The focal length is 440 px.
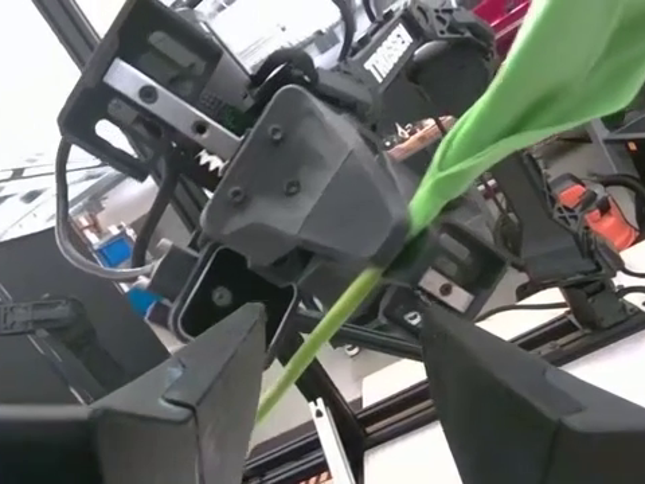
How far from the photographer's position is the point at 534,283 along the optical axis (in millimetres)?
546

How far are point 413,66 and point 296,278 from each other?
15.56 inches

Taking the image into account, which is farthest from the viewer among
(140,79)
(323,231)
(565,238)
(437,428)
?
(437,428)

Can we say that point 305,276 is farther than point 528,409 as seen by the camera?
Yes

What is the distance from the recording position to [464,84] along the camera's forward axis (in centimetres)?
47.0

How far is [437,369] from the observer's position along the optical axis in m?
0.10

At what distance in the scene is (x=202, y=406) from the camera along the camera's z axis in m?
0.06

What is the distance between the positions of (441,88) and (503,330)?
15.34 inches

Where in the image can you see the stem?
[316, 335]

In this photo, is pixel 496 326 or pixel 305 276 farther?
pixel 496 326

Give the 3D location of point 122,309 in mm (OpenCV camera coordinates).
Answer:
(-1272, 431, 2700)

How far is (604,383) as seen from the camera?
0.48 meters

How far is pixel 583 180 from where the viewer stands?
1950 mm

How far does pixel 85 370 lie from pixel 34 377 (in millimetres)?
1631

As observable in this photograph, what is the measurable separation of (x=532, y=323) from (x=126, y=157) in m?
0.64

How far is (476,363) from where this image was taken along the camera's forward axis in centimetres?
7.8

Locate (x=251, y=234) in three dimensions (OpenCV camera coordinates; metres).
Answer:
(-0.023, -0.002, 0.141)

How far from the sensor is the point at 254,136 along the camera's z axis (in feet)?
0.46
